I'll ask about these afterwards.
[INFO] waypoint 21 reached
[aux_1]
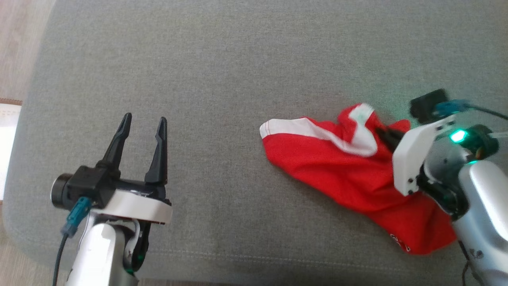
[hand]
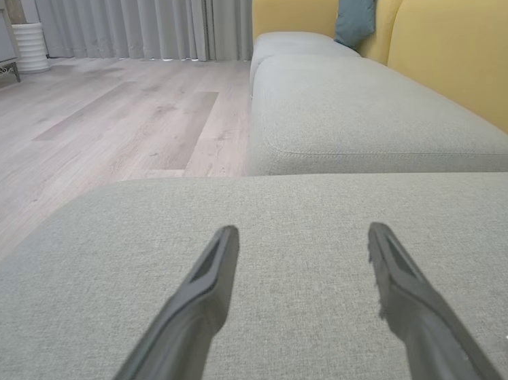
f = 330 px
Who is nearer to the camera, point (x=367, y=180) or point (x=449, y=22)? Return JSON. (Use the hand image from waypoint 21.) {"answer": "point (x=367, y=180)"}
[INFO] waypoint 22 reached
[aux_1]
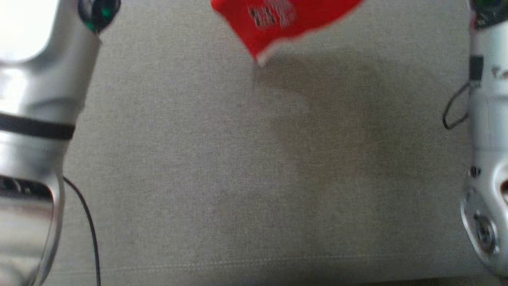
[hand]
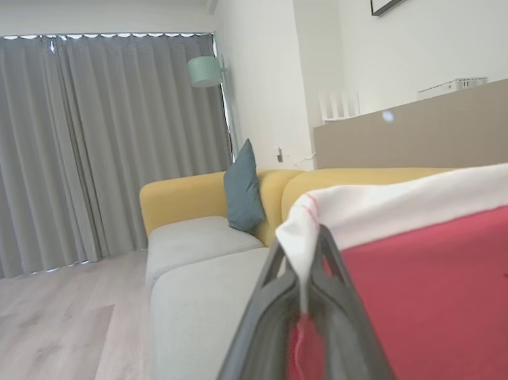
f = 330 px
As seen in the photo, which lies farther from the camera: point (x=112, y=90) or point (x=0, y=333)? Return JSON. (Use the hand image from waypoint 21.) {"answer": "point (x=112, y=90)"}
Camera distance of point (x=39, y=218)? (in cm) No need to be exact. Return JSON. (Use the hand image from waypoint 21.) {"answer_cm": 105}
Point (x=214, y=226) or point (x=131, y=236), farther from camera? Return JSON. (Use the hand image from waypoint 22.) {"answer": "point (x=131, y=236)"}
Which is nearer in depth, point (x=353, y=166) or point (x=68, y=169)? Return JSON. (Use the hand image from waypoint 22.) {"answer": "point (x=353, y=166)"}
